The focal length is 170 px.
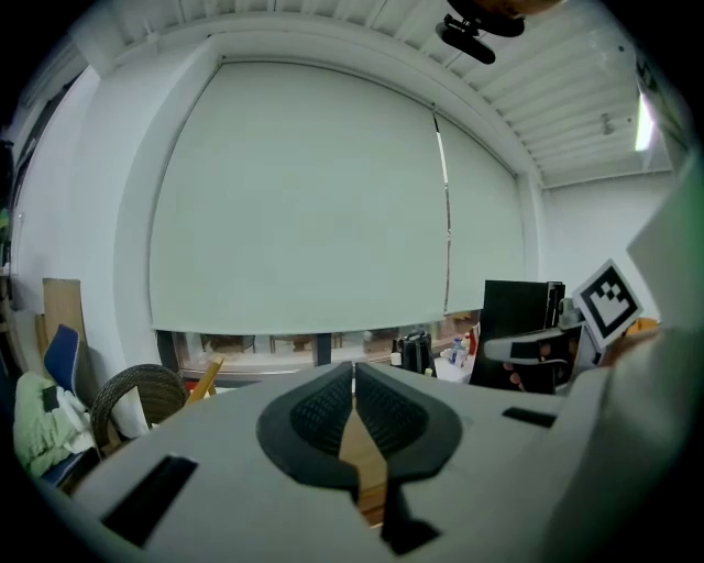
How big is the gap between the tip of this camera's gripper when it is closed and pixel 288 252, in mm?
708

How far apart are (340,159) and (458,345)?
1.477 metres

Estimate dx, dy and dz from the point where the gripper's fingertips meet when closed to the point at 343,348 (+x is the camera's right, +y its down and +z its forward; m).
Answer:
(-0.066, 0.450, 1.092)

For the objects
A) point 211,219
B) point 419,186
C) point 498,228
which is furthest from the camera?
point 498,228

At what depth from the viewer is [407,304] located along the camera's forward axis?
0.963m

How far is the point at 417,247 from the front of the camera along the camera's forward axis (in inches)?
38.20

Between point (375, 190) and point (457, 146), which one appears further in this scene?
point (457, 146)

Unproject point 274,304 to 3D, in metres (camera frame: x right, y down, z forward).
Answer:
(-0.351, 0.103, 0.714)

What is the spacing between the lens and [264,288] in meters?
0.697

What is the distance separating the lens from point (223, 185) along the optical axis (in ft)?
1.971

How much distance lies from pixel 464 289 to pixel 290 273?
1.243 metres

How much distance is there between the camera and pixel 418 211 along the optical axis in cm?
96.5

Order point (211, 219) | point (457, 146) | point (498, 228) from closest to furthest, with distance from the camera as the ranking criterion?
point (211, 219)
point (457, 146)
point (498, 228)

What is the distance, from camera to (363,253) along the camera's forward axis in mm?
850

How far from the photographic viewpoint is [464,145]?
3.831 ft

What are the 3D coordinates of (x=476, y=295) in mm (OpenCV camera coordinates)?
(1072, 118, 1224)

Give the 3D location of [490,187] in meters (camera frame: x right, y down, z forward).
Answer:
(1.461, -0.995, 1.311)

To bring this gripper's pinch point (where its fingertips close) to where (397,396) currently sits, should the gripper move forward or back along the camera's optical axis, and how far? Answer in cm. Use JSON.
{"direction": "back", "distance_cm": 4.1}

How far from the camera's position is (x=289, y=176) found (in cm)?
70.1

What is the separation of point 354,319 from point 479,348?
0.788 meters

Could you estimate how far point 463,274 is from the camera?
114.4 cm

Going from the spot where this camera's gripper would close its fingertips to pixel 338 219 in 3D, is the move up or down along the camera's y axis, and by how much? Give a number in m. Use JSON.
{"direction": "up", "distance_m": 0.363}

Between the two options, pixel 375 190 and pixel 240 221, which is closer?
pixel 240 221

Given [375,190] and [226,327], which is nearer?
[226,327]

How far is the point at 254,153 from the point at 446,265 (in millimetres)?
1327

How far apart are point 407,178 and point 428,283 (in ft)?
2.251

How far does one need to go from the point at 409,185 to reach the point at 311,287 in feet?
2.835
